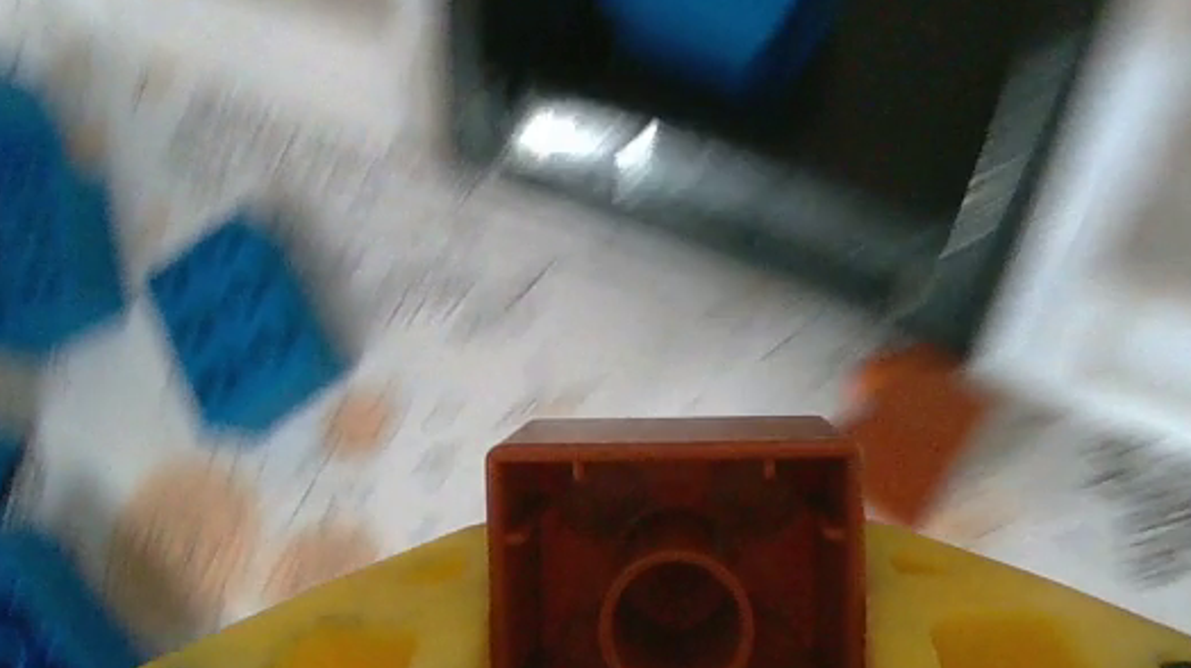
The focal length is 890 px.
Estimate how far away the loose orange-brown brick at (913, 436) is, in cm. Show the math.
Real size ~ 2.1 cm
Edge pixels: (852, 400), (956, 461)
Size in pixels = sqrt((956 - 852)**2 + (461 - 400)**2) = 121 px
Distance = focal length * real size / size in pixels = 890 * 2.1 / 121 = 15.4 cm
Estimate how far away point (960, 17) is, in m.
0.213
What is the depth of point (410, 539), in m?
0.205
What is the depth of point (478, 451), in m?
0.208
